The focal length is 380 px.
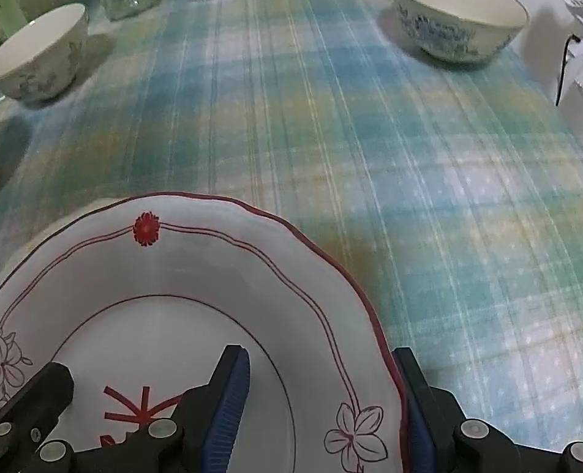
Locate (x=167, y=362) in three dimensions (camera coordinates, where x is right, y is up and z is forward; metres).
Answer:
(-0.047, -0.046, 0.130)

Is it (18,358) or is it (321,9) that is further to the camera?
(321,9)

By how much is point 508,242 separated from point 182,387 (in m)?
0.198

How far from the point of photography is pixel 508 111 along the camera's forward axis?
0.869ft

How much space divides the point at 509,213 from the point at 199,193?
0.659 ft

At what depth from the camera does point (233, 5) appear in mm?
372

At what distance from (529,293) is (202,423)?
0.195 meters

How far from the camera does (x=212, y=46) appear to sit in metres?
0.326

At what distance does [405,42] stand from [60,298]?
0.343 meters

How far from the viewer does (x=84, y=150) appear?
269 millimetres

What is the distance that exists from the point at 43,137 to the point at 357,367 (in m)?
0.336

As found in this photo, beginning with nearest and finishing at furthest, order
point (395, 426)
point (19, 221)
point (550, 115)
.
point (395, 426) → point (19, 221) → point (550, 115)

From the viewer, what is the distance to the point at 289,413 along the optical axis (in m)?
0.112

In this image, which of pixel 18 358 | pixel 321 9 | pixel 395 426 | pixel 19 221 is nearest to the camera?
pixel 395 426

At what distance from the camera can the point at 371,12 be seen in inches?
13.65

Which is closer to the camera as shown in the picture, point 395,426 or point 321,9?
point 395,426

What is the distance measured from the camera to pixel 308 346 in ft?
0.358

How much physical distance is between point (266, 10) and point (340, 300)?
0.367m

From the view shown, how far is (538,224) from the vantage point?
0.210m

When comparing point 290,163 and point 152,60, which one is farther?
point 152,60

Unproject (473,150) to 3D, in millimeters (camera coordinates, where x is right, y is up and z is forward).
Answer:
(129, 64, 243)

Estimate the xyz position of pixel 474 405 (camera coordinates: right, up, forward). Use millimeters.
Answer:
(92, -85, 161)

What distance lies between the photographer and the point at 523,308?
184 mm
